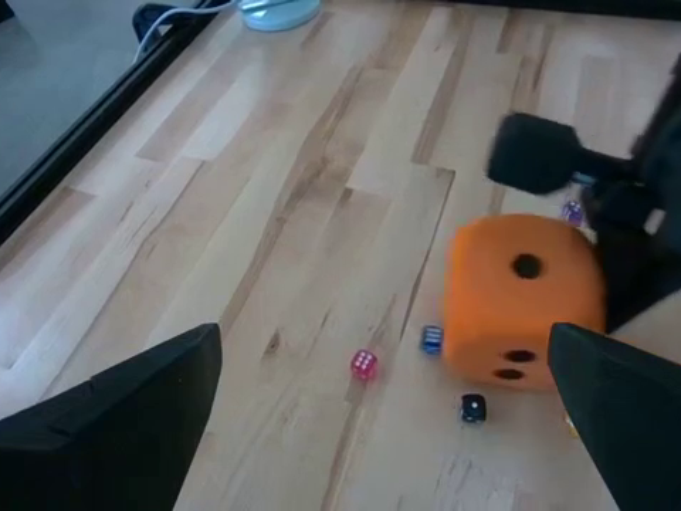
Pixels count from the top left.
Q1. Before I pick it up, is the orange-red die wider than 40 millimetres?
[a] Yes [b] No
A1. a

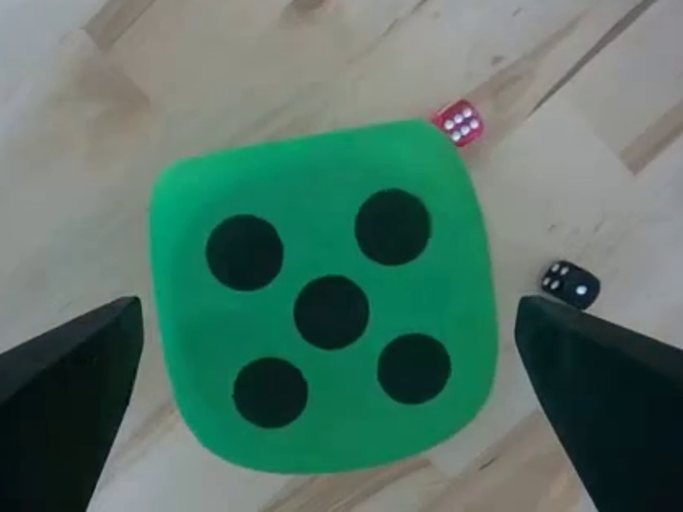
Q2. Before I pick it up, is the bright green die wider than 100 millimetres?
[a] No [b] Yes
A2. a

